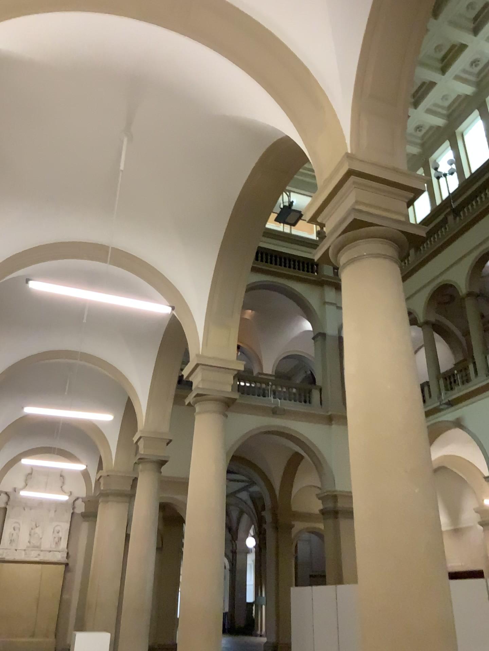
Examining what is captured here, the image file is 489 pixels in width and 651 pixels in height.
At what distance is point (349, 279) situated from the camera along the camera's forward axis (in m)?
4.19

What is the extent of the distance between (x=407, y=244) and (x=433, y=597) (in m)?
2.57

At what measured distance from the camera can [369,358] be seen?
3.76 metres

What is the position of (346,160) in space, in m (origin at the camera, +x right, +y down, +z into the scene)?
(0.82, -1.34, 4.46)

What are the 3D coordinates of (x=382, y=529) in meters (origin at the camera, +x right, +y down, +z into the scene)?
(0.82, 1.23, 3.26)

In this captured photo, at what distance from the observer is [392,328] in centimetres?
387

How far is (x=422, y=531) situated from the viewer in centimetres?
322

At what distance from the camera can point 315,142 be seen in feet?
15.0

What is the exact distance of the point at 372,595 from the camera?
312 cm

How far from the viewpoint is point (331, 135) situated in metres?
4.59

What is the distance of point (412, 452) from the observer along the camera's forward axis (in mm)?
3459

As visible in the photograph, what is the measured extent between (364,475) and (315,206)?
2249 millimetres

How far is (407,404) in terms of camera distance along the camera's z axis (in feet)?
11.9

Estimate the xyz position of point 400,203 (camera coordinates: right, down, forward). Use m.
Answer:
(1.24, -0.97, 4.39)
